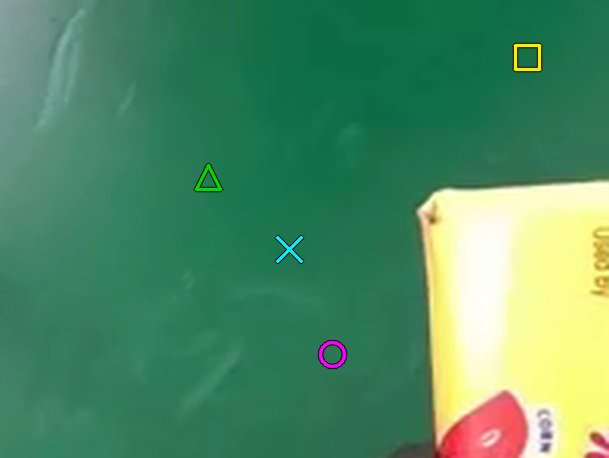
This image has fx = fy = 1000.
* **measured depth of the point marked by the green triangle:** 26.4 centimeters
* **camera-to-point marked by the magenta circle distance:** 23.9 centimeters
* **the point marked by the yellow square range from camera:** 24.6 centimeters
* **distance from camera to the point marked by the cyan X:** 25.1 centimeters
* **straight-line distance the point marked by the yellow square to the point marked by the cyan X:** 7.5 centimeters
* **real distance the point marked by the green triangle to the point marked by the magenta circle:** 5.7 centimeters
